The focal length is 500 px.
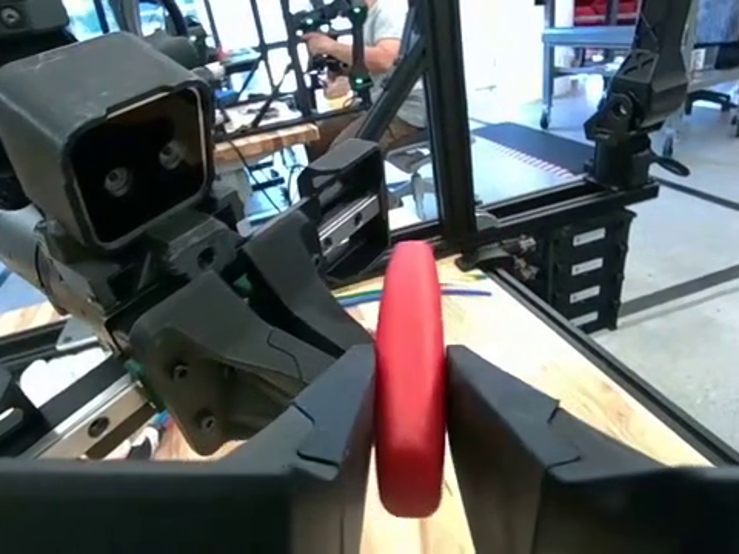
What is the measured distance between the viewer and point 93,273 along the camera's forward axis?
151 mm

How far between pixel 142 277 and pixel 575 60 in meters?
4.35

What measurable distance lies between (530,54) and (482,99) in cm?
48.2

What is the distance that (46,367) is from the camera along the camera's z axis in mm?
478

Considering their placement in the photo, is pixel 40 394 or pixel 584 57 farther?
pixel 584 57

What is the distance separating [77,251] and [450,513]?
0.820 ft

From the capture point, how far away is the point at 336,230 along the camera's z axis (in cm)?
20.5

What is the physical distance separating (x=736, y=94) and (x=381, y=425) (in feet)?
14.04

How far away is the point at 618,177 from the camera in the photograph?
625mm

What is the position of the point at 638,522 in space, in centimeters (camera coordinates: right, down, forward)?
(2.3, 2.1, 4.2)

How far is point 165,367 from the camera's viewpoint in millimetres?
137

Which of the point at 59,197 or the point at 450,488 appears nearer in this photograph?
the point at 59,197

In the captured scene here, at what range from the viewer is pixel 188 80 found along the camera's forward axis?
14.1cm

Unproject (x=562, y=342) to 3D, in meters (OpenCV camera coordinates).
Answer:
(0.163, 0.055, 0.420)

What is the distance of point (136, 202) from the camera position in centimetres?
15.2

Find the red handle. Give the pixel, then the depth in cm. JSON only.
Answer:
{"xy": [405, 448], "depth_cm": 8.6}

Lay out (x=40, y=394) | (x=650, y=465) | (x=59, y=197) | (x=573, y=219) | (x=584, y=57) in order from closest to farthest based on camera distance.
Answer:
1. (x=650, y=465)
2. (x=59, y=197)
3. (x=40, y=394)
4. (x=573, y=219)
5. (x=584, y=57)

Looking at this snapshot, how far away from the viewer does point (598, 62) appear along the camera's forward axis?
3.71 metres
